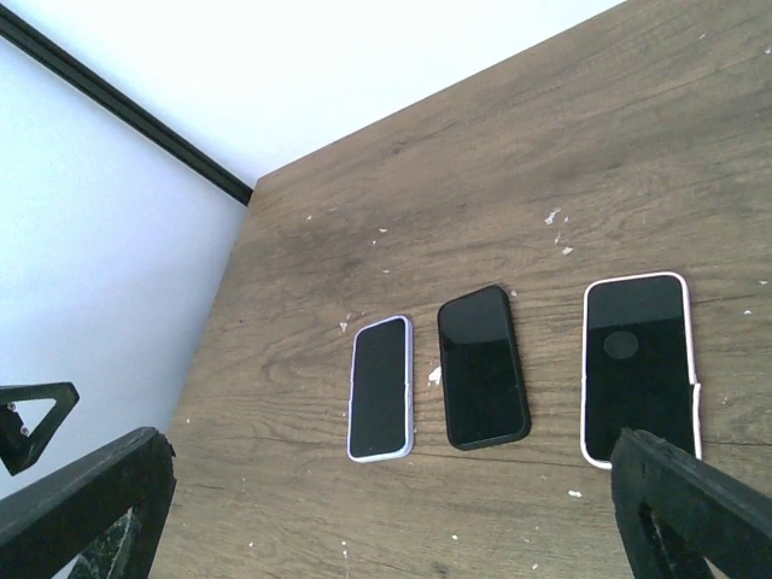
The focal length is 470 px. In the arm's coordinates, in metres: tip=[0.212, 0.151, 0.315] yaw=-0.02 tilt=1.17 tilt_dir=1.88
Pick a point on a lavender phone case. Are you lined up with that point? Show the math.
Lavender phone case: pixel (382, 386)
Going straight down, the gripper lands at: (689, 571)
Offset right in the image ≈ -0.229 m
Offset up in the image ≈ 0.177 m
Image right, in the arm's axes = (cos(yaw), sin(yaw)) = (cos(-0.02), sin(-0.02)) = (1.000, -0.020)
Image up, in the arm's axes = (-sin(yaw), cos(yaw)) = (0.020, 1.000)
Move = offset right * image right + offset up * image up = -0.229 * (1.000, -0.020) + 0.177 * (0.020, 1.000) = (-0.225, 0.182) m
Goal = tip + move = (0.212, 0.151) + (-0.225, 0.182) = (-0.013, 0.333) m
Length of the move = sqrt((-0.225)^2 + 0.182^2) = 0.289 m
Lined up (within 0.02 m)? 0.289 >= 0.02, so no
